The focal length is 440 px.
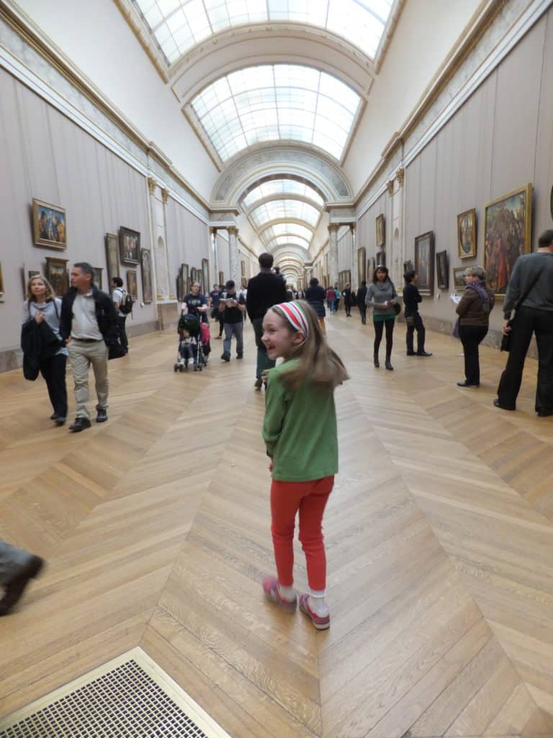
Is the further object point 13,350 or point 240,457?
point 13,350

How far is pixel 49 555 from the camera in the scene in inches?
97.7

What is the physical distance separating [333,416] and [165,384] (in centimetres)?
542

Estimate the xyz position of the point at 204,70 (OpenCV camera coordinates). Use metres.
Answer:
(-3.02, -12.59, 18.53)

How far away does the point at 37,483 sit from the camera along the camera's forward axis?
3.40m

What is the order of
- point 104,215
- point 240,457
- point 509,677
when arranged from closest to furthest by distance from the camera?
point 509,677
point 240,457
point 104,215

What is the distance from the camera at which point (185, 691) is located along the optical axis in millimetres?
1607

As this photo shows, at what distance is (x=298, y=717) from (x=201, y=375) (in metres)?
6.35

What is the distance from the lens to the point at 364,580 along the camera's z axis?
2.18 m

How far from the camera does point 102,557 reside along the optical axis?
243 cm

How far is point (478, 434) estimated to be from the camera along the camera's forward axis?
13.7 ft

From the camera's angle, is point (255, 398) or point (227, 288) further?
point (227, 288)

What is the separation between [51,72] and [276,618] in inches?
463

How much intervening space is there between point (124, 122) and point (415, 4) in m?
8.97

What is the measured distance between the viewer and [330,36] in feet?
57.2

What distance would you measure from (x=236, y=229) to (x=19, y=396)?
968 inches

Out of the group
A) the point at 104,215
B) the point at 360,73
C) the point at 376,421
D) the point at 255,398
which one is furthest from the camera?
the point at 360,73

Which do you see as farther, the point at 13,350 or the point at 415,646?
the point at 13,350

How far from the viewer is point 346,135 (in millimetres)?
24109

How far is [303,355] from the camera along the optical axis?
1.73m

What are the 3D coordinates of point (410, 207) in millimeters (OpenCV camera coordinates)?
(4675, -5632, 15375)

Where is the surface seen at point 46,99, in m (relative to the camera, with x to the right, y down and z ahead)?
(-4.86, -5.70, 9.29)

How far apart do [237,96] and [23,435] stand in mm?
23633
